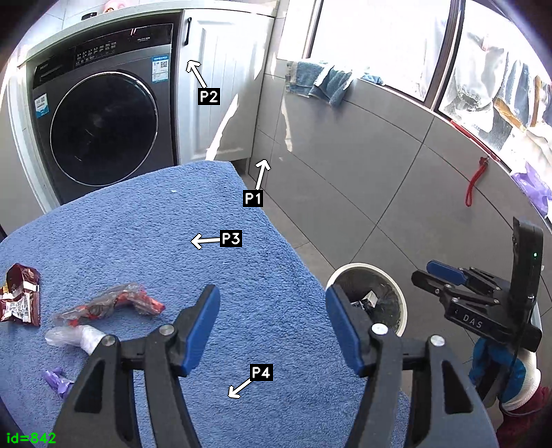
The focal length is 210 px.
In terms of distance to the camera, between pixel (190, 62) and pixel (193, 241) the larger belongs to pixel (190, 62).
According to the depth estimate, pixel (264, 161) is 104 cm from the camera.
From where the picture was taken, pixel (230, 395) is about 15 cm away.
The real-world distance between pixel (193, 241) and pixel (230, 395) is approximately 18 cm.
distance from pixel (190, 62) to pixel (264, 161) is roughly 61 cm
